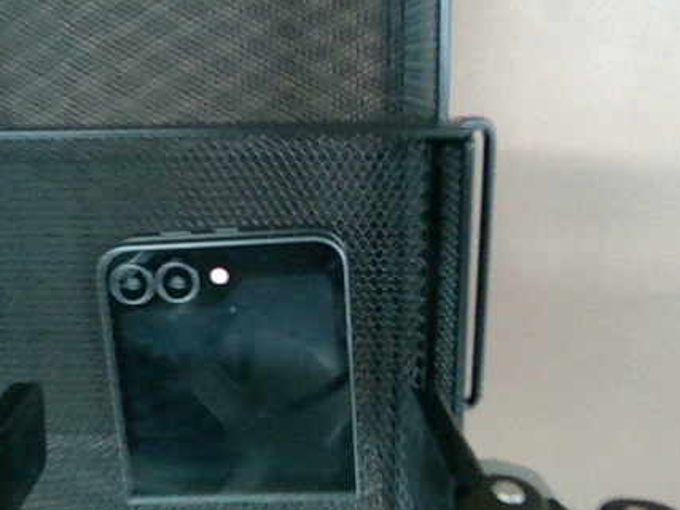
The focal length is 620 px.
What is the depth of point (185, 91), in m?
0.302
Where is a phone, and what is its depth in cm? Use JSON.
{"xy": [230, 330], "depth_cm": 18.7}
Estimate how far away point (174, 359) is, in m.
0.189
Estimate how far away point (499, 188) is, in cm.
30.7
